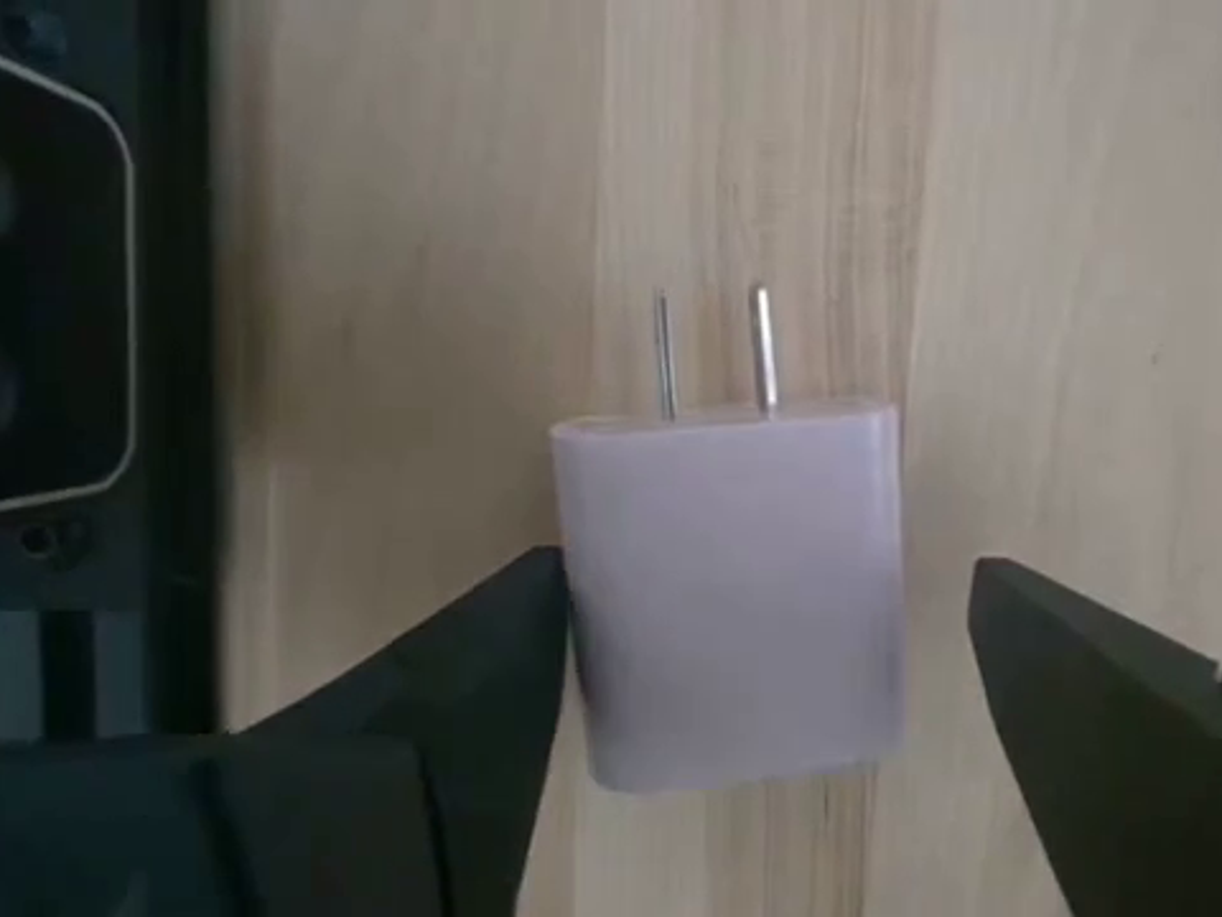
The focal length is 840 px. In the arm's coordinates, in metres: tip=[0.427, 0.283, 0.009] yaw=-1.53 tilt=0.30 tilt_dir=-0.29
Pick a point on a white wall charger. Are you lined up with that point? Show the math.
White wall charger: at (731, 587)
Spot straight below the gripper: (802, 601)
Offset right in the image ≈ -0.011 m
Offset up in the image ≈ 0.005 m
Image right, in the arm's axes = (cos(yaw), sin(yaw)) = (cos(-1.53), sin(-1.53)) = (0.041, -0.999)
Image up, in the arm's axes = (-sin(yaw), cos(yaw)) = (0.999, 0.041)
Move = offset right × image right + offset up × image up = -0.011 × (0.041, -0.999) + 0.005 × (0.999, 0.041) = (0.005, 0.011) m
New position = tip + move = (0.427, 0.283) + (0.005, 0.011) = (0.432, 0.294) m
Length of the move = √(0.005² + 0.011²) = 0.012 m
Lined up (within 0.02 m)? 0.012 < 0.02, so yes
